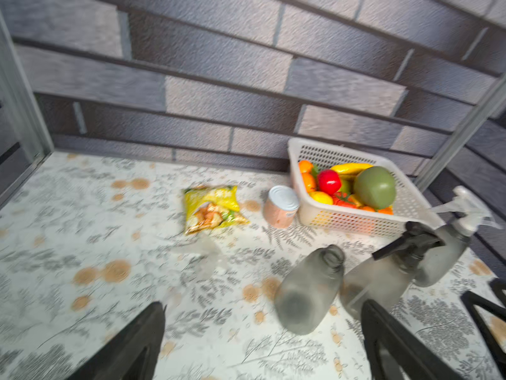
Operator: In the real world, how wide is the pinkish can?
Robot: ~7.0 cm
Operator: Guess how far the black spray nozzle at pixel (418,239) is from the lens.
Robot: ~27.3 cm
